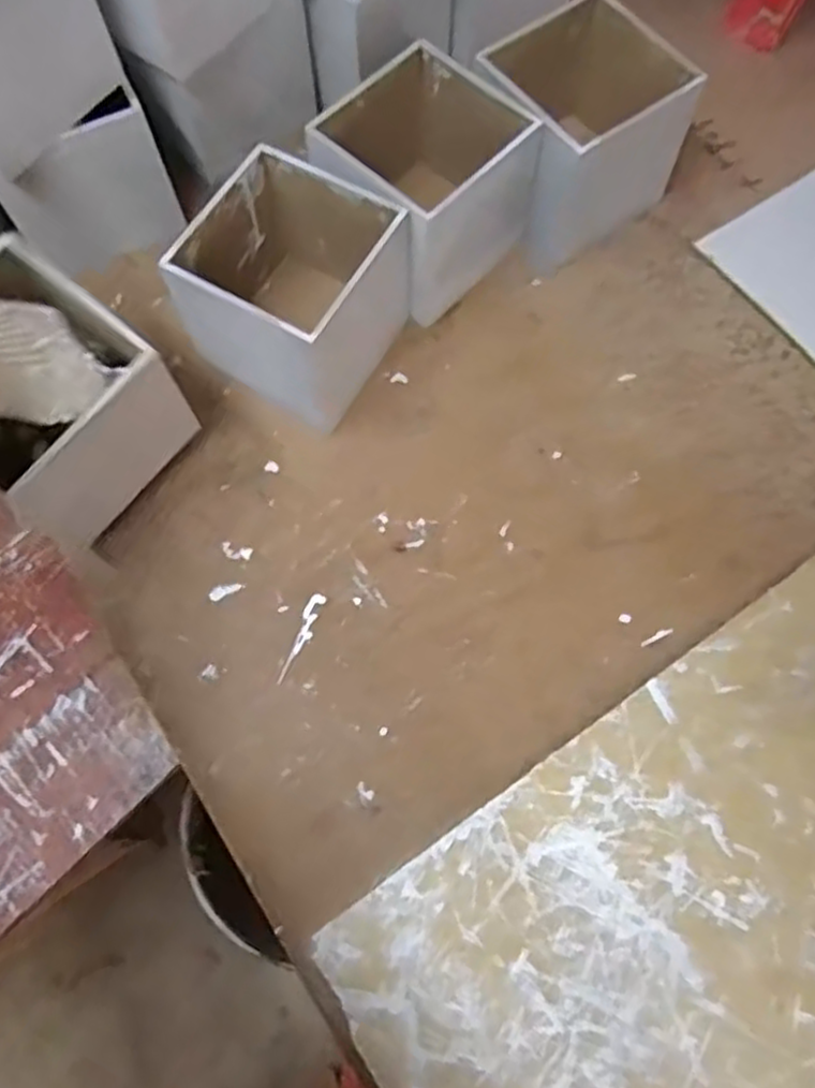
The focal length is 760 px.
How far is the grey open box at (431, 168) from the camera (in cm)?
54.7
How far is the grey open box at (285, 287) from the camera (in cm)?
51.7
